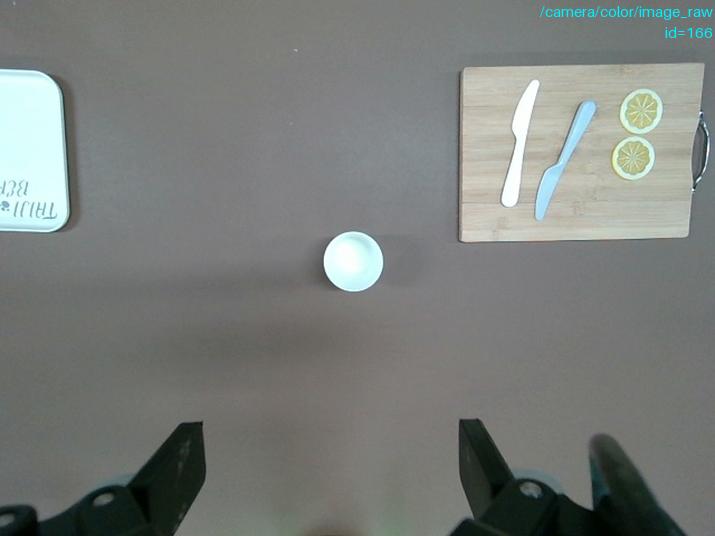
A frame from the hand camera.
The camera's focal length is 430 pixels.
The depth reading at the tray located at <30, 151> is 604 millimeters.
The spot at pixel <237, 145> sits 613 millimeters from the camera.
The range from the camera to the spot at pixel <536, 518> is 94 millimeters.
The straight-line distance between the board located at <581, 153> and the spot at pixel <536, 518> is 623 millimeters.
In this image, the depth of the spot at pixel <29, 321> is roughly 646 millimeters.
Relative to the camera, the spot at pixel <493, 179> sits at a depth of 610 millimeters.
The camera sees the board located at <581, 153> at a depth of 608 millimeters.
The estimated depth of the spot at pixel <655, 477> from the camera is 689 millimeters.
